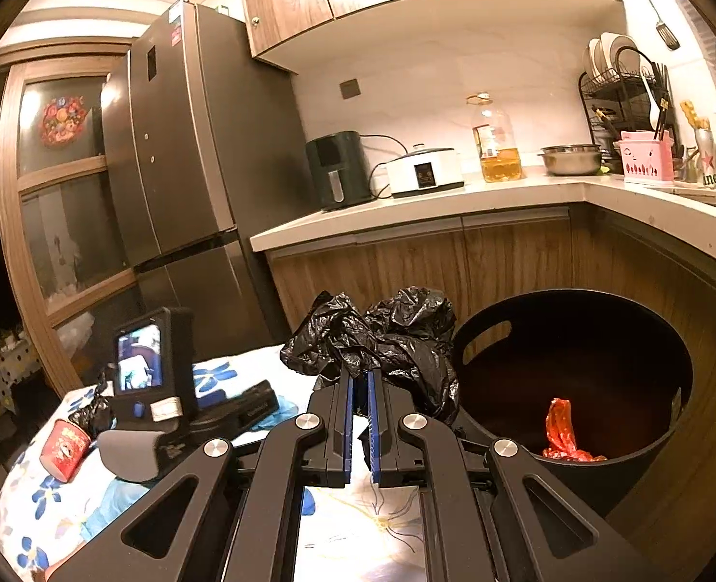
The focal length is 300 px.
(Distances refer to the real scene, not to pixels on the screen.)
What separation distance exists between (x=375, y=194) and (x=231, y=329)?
0.782m

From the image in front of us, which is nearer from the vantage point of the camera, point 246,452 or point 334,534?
point 246,452

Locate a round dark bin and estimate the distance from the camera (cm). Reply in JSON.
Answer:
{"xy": [575, 372], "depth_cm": 27.3}

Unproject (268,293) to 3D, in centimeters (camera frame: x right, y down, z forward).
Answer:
(-29.8, 0.9, 95.4)

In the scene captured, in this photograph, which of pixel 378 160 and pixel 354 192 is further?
pixel 378 160

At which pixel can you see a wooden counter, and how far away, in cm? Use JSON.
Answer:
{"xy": [412, 212], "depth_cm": 70.9}

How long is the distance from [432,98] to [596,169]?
2.388 feet

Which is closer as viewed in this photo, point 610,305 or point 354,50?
point 610,305

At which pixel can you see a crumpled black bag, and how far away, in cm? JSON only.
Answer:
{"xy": [387, 338], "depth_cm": 14.1}

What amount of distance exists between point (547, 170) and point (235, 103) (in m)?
1.175

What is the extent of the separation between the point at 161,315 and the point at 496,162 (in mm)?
1035

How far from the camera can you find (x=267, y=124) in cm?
99.0

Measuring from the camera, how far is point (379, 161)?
1.203 metres

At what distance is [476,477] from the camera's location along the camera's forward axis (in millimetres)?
62

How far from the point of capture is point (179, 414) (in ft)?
0.460

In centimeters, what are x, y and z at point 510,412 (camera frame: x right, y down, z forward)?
(19.5, 15.5, 31.6)

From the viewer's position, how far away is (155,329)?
0.551 ft

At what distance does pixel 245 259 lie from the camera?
34.28 inches

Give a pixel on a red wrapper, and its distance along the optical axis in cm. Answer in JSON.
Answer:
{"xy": [563, 432], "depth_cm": 27.9}

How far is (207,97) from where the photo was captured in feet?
2.266

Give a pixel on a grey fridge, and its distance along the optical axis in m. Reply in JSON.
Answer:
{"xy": [180, 169], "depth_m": 0.740}

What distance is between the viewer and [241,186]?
0.864 meters
